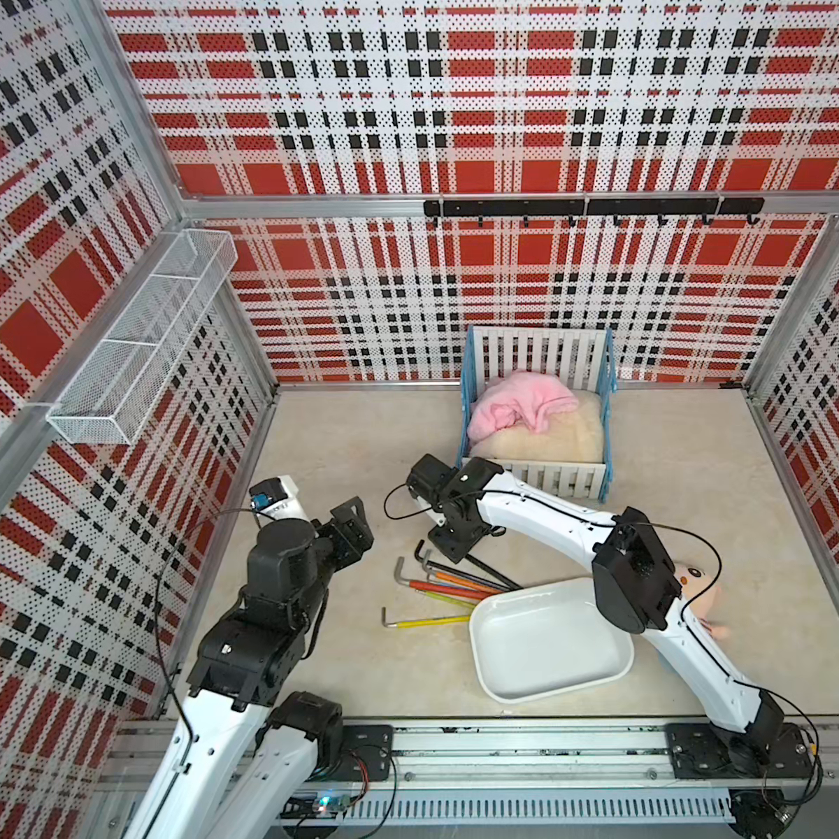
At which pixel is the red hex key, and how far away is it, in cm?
(400, 562), 94.2 cm
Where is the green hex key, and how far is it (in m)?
(431, 595), 0.909 m
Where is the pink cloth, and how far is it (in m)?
(526, 400), 0.983 m
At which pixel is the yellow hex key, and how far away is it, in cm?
(445, 619), 87.4 cm
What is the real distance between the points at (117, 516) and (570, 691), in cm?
73.0
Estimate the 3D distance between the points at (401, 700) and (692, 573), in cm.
50.6
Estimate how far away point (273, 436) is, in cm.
115.1
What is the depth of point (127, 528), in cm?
79.9
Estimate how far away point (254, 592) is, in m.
0.513
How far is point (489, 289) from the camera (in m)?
1.093
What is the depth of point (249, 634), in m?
0.498
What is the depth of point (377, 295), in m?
1.101
